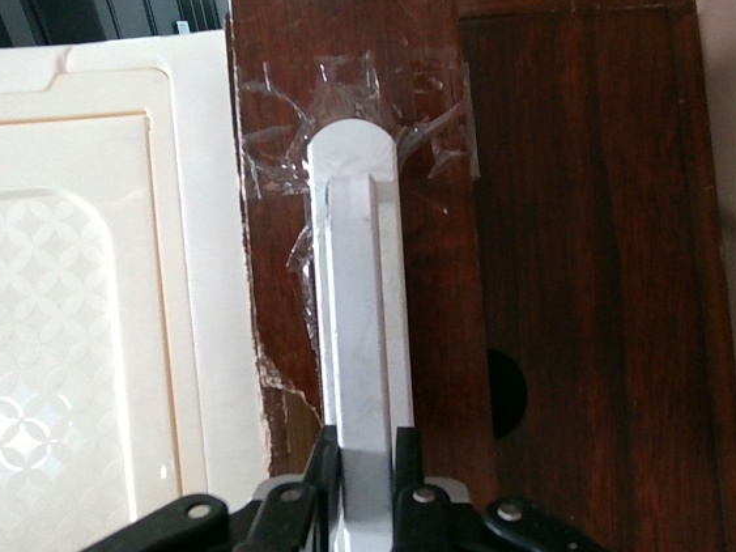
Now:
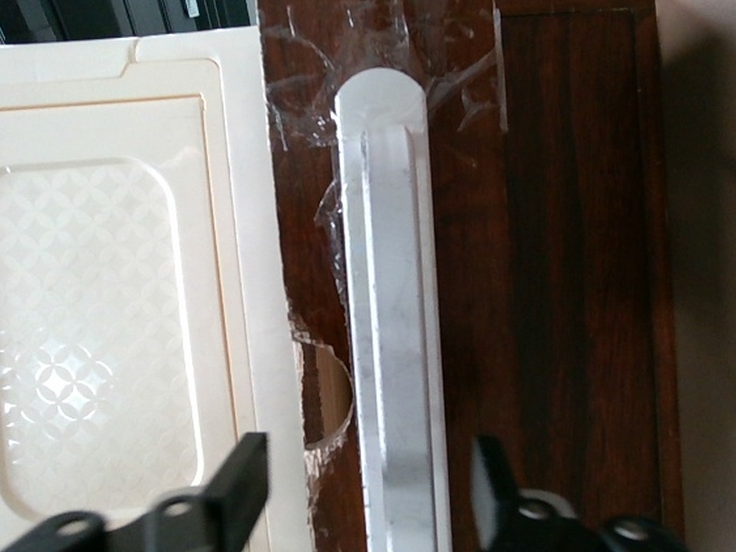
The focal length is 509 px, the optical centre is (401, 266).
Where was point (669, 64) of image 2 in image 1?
[716, 70]
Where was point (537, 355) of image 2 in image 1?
[568, 430]
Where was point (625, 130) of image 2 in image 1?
[667, 148]
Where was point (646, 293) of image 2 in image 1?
[701, 349]
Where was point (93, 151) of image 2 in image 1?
[10, 180]
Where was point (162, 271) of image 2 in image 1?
[95, 329]
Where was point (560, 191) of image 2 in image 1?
[590, 224]
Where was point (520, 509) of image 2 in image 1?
on the gripper
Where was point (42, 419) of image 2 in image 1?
out of view
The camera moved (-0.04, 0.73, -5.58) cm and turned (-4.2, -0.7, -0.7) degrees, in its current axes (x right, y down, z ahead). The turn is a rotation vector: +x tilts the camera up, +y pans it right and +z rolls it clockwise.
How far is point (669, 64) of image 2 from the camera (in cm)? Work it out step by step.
Match in image 1: (716, 70)
Lens distortion: small
With the camera's turn undone = (716, 70) rotated by (4.2, 0.7, 0.7) degrees = (738, 28)
Disparity in x = 738 - 669 = 69 px
Pixels from centre = 738 - 401 = 337 px
Depth = (focal length * move right - pixels from centre * move ahead) / disparity = (509 * (-0.04) - 337 * (-5.58)) / 69 = (-20.36 - (-1880.46)) / 69 = 1860.1 / 69 = 27.0 cm
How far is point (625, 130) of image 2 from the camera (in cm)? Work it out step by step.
Match in image 1: (667, 148)
Lens distortion: small
With the camera's turn undone = (667, 148) rotated by (4.2, 0.7, 0.7) degrees = (682, 110)
Disparity in x = 682 - 625 = 57 px
Pixels from centre = 682 - 401 = 281 px
Depth = (focal length * move right - pixels from centre * move ahead) / disparity = (509 * (-0.04) - 281 * (-5.58)) / 57 = (-20.36 - (-1567.98)) / 57 = 1547.62 / 57 = 27.2 cm
